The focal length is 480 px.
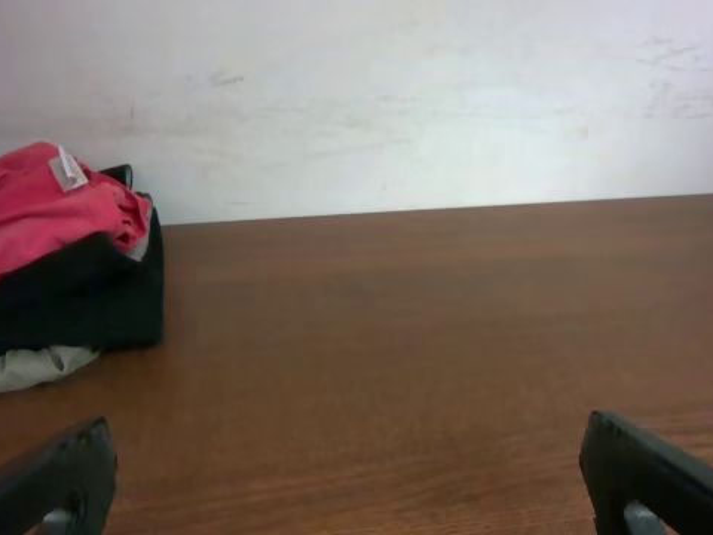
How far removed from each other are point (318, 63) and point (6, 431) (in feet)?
1.485

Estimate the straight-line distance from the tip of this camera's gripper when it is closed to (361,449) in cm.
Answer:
22.4

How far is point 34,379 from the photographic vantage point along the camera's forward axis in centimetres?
33.8

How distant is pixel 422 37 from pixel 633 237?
0.342 metres

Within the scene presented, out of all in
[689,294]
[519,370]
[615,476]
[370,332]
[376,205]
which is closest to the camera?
[615,476]

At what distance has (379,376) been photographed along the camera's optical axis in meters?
0.363

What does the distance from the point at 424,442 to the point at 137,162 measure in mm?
464

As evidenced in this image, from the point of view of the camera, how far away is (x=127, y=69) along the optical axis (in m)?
0.519

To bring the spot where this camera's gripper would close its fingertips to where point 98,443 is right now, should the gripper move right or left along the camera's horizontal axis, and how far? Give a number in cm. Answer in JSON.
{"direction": "left", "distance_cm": 4.6}

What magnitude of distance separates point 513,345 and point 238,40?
0.422m

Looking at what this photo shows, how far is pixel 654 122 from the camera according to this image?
2.106 feet

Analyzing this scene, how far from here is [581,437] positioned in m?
0.312

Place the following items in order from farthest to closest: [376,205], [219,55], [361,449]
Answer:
[376,205] → [219,55] → [361,449]

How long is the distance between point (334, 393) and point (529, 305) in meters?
0.209

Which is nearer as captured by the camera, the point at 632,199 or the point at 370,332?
the point at 370,332

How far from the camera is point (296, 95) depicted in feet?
1.832

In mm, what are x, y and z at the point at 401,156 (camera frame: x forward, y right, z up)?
(611, 57, 140)

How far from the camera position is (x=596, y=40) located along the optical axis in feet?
1.903

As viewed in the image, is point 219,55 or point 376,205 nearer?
point 219,55

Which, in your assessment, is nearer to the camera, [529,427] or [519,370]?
[529,427]

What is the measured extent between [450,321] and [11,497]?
0.383m

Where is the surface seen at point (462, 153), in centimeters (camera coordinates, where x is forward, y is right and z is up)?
(62.2, 13.7, 14.6)

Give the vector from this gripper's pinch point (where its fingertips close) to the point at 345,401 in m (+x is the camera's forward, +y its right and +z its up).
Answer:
(0.244, -0.006, -0.061)

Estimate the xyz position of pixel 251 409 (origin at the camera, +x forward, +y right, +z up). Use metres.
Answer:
(0.333, -0.073, -0.098)

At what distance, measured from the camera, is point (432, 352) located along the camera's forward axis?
38.8cm

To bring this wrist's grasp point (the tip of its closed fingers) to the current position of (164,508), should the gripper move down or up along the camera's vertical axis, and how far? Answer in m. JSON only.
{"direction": "down", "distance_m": 0.101}

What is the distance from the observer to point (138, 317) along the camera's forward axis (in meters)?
0.378
